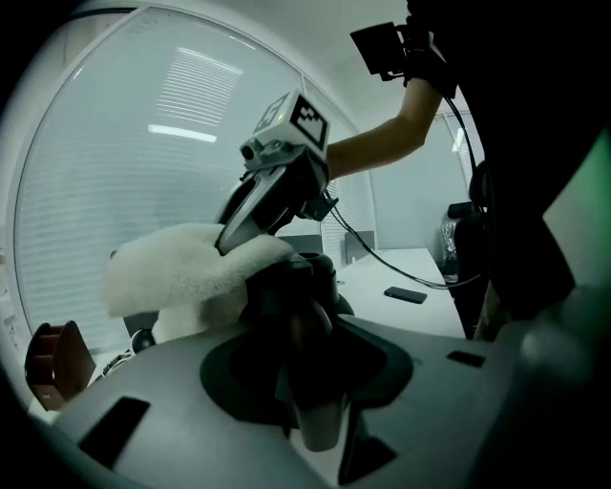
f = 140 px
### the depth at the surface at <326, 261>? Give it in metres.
0.140 m

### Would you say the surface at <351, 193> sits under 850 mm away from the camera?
no

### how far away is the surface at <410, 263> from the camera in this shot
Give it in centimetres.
86.6 cm

